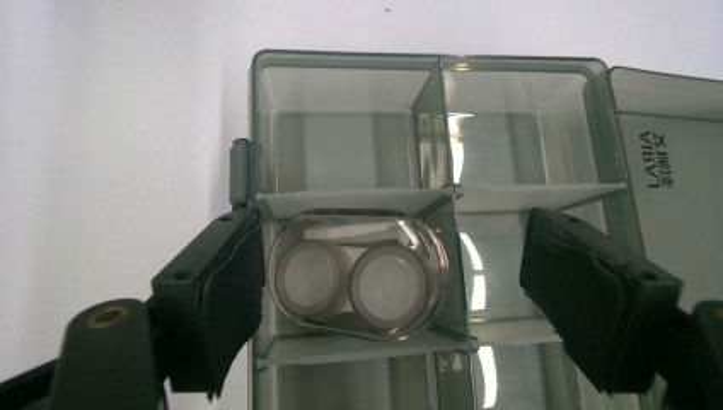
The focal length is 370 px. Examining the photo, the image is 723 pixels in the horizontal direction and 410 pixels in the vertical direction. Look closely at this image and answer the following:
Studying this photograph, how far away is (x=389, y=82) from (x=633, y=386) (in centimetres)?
11.6

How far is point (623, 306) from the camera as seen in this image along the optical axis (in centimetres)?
6.1

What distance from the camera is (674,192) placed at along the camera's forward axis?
0.16 meters

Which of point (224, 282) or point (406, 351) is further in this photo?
point (406, 351)

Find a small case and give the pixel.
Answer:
[358,275]

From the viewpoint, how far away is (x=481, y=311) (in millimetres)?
157

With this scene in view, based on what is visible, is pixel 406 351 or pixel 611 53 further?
pixel 611 53

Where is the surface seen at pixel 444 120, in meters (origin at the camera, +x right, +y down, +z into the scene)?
(0.028, -0.029, 0.126)

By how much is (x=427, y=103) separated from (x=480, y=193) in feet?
0.14

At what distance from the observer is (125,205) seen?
148mm

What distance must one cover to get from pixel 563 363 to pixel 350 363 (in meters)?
0.09

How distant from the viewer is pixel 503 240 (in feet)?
0.53

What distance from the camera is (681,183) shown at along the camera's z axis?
0.534 ft

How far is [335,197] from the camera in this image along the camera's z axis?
0.388 ft

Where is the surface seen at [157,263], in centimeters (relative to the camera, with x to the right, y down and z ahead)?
(-8.0, 2.3, 14.5)

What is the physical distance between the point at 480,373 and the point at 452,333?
0.05 meters

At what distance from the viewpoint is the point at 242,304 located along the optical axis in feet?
0.25
